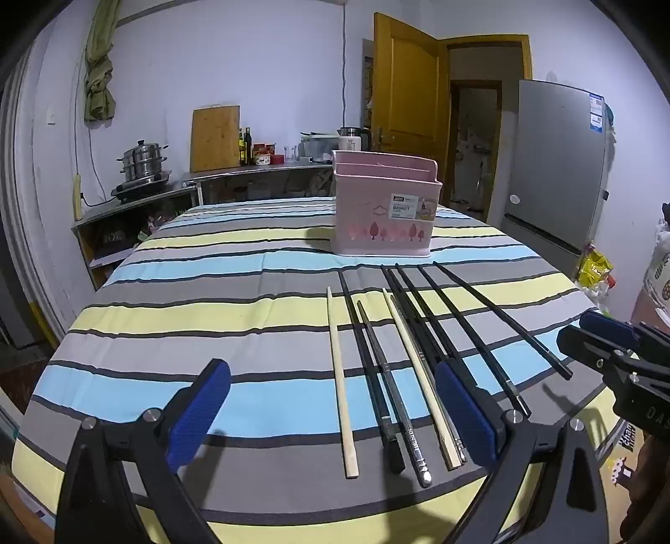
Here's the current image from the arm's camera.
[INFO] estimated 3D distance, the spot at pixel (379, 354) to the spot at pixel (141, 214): 145.0 cm
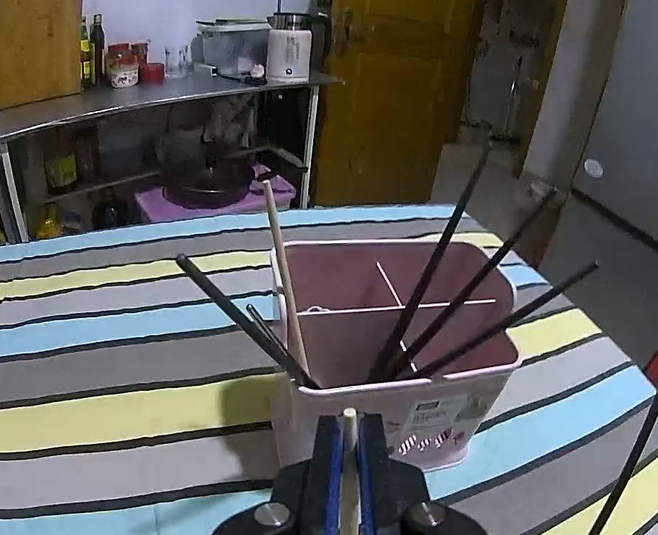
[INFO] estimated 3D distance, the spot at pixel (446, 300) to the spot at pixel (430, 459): 11.9 cm
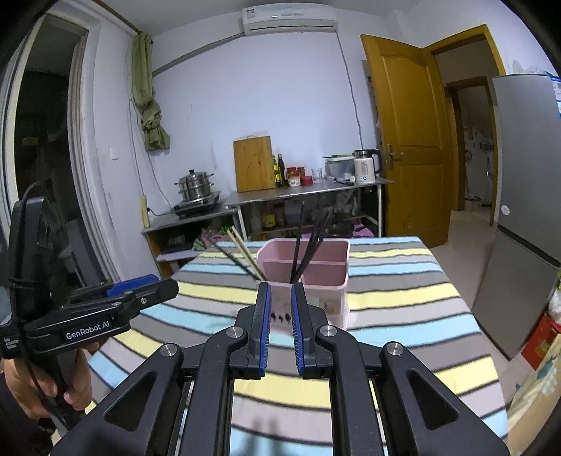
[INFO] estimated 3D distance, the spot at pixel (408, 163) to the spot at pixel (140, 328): 188.1 cm
